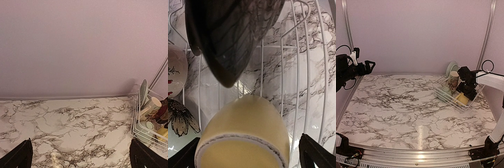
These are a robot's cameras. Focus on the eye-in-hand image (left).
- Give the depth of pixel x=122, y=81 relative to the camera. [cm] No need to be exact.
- 72 centimeters
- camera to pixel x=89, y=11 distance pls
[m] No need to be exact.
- 0.39 meters
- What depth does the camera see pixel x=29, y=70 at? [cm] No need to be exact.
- 46 centimeters
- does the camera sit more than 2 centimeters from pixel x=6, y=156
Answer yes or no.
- Yes
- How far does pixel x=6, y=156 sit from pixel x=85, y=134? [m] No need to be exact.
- 0.44 meters
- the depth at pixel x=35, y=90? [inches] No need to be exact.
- 21 inches
